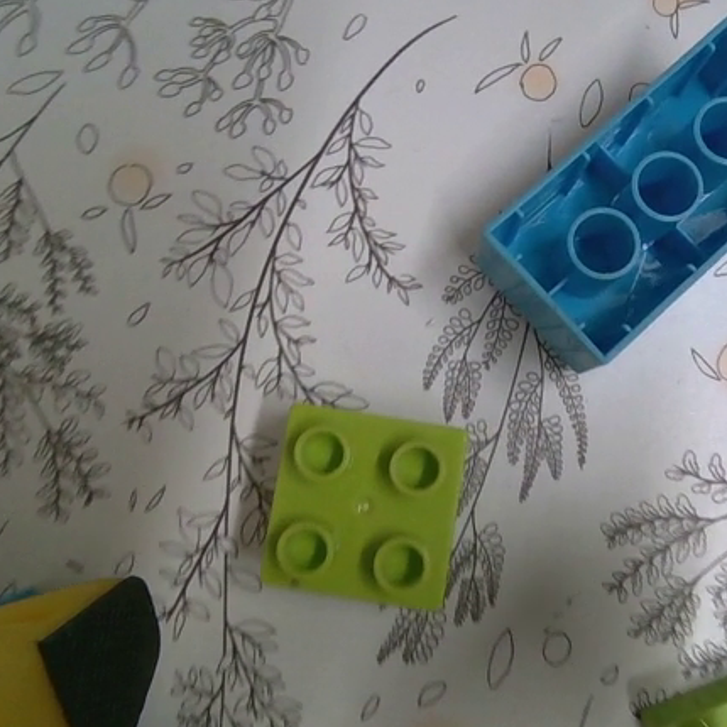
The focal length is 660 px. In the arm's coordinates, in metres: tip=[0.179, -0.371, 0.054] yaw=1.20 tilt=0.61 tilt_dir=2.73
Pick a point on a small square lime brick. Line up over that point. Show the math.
Small square lime brick: pixel (364, 504)
Going straight down, the gripper lands at: (450, 584)
Error right in the picture: about -0.015 m
Error up in the picture: about 0.014 m
Picture right, in the arm's axes = (cos(yaw), sin(yaw)) = (cos(1.20), sin(1.20)) = (0.362, 0.932)
Picture up, in the arm's axes = (-sin(yaw), cos(yaw)) = (-0.932, 0.362)
Move = error right * picture right + error up * picture up = -0.015 * (0.362, 0.932) + 0.014 * (-0.932, 0.362) = (-0.018, -0.009) m
Goal = tip + move = (0.179, -0.371) + (-0.018, -0.009) = (0.161, -0.380) m
Length of the move = sqrt((-0.018)^2 + (-0.009)^2) = 0.02012 m
Lined up to begin with (within 0.02 m)? 0.02012 >= 0.02, so no
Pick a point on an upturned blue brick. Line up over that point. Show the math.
Upturned blue brick: pixel (665, 188)
Going straight down, the gripper lands at: (450, 584)
Error right in the picture: about 0.041 m
Error up in the picture: about 0.072 m
Picture right, in the arm's axes = (cos(yaw), sin(yaw)) = (cos(1.20), sin(1.20)) = (0.362, 0.932)
Picture up, in the arm's axes = (-sin(yaw), cos(yaw)) = (-0.932, 0.362)
Move = error right * picture right + error up * picture up = 0.041 * (0.362, 0.932) + 0.072 * (-0.932, 0.362) = (-0.052, 0.064) m
Goal = tip + move = (0.179, -0.371) + (-0.052, 0.064) = (0.127, -0.307) m
Length of the move = sqrt((-0.052)^2 + 0.064^2) = 0.082 m
Lined up to begin with (within 0.02 m)? 0.082 >= 0.02, so no
